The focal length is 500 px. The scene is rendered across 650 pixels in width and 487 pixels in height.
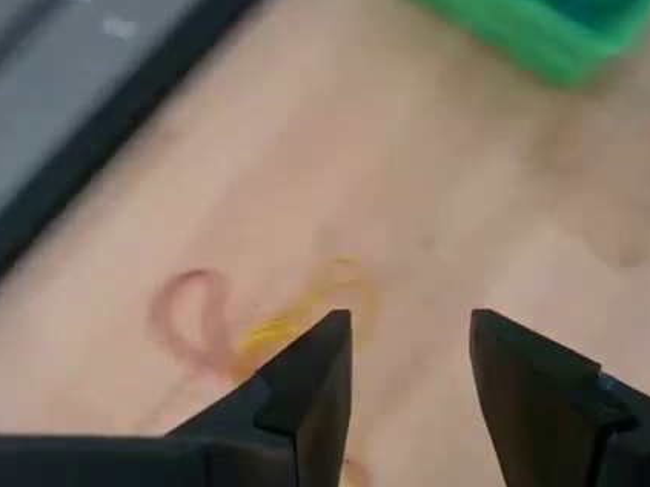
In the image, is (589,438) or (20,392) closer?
(589,438)

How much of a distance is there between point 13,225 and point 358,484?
8.88 inches

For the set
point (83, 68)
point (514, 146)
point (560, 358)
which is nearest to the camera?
point (560, 358)

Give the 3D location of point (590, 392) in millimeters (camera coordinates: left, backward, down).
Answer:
(-36, -65, 20)

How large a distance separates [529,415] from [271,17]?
28.2cm

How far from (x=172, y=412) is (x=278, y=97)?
0.18 metres

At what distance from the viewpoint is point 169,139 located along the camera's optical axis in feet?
0.95

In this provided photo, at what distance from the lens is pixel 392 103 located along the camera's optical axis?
0.27 meters

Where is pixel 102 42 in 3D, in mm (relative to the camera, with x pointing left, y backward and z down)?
(135, -316, -123)

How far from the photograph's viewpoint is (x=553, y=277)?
237mm

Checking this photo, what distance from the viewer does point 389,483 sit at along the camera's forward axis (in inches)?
9.04

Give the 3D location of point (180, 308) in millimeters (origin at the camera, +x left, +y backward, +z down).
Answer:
(75, -267, 34)

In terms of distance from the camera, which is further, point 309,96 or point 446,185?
point 309,96

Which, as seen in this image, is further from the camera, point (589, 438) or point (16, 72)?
point (16, 72)

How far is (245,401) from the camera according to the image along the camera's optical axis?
6.6 centimetres

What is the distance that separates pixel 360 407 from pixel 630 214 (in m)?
0.17

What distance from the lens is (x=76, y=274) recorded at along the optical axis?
282mm

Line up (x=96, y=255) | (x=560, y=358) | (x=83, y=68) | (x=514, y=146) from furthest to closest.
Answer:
(x=83, y=68), (x=96, y=255), (x=514, y=146), (x=560, y=358)

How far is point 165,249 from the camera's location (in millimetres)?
276

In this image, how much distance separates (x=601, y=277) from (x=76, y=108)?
307 millimetres

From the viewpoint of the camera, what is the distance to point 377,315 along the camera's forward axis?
0.815 feet

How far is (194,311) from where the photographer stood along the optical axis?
26.5 cm

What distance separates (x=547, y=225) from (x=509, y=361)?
18.5 centimetres
